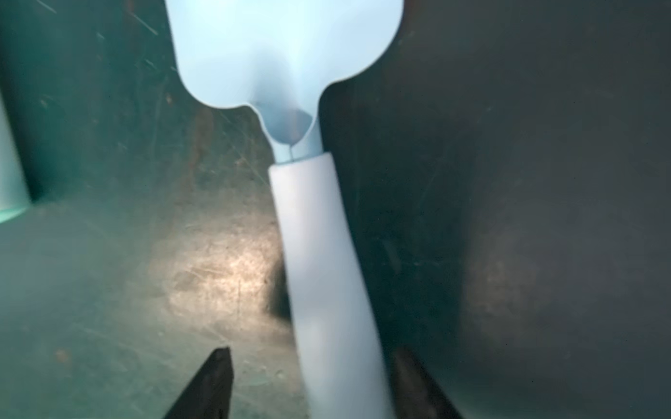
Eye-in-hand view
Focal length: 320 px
Input: What distance is point (328, 400) from the camera at? I need it in inches.
Output: 3.5 in.
Input: Give the depth of point (22, 216) relative to the camera. I need it in inches.
Output: 4.7 in.
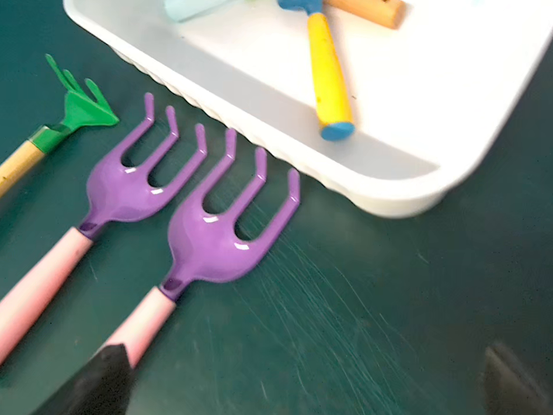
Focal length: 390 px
Input: What distance is point (486, 116) from the camera at? I need it in inches.
Output: 7.9 in.
Input: Give the depth of point (118, 151) relative to the camera. I need it in inches.
Output: 12.9 in.
